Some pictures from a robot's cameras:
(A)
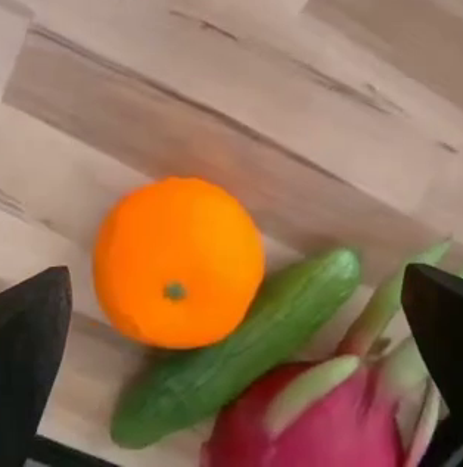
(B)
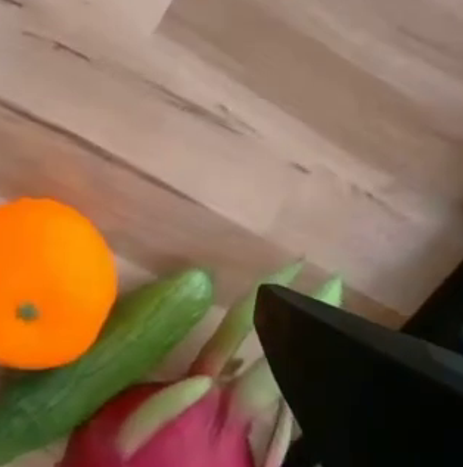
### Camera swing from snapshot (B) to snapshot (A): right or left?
Left

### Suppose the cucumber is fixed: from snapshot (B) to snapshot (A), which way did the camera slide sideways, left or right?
Left

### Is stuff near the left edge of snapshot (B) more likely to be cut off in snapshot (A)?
No

